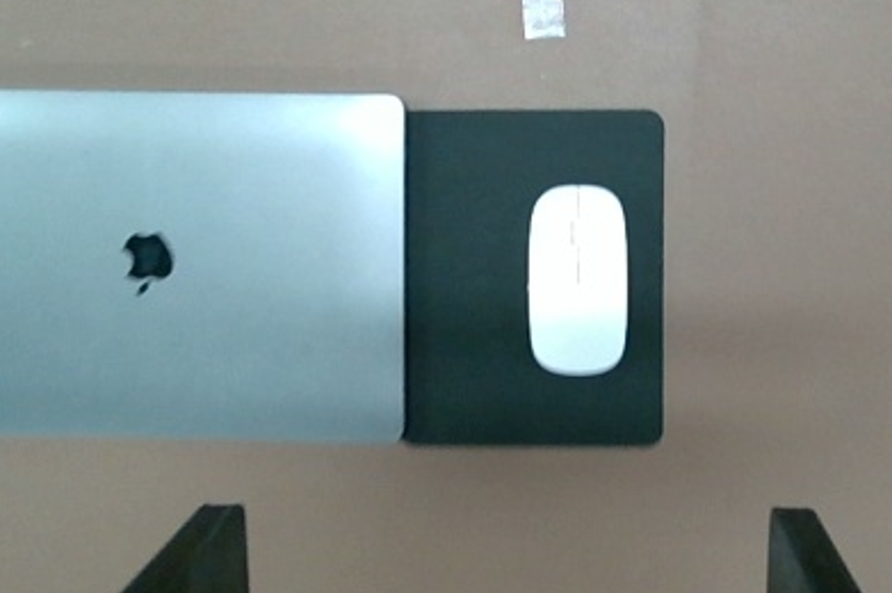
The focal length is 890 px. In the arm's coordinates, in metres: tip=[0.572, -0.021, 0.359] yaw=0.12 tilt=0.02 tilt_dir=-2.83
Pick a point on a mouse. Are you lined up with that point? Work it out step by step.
Mouse: at (576, 224)
Where the gripper would land: (564, 241)
Offset right in the picture ~ 0.007 m
Offset up in the picture ~ 0.010 m
Picture right, in the arm's axes = (cos(yaw), sin(yaw)) = (cos(0.12), sin(0.12)) = (0.993, 0.120)
Picture up, in the arm's axes = (-sin(yaw), cos(yaw)) = (-0.120, 0.993)
Move = offset right * picture right + offset up * picture up = 0.007 * (0.993, 0.120) + 0.010 * (-0.120, 0.993) = (0.006, 0.011) m
Goal = tip + move = (0.572, -0.021) + (0.006, 0.011) = (0.578, -0.010) m
Distance to move = sqrt(0.006**2 + 0.011**2) = 0.013 m
Lined up (within 0.02 m)? 0.013 < 0.02, so yes
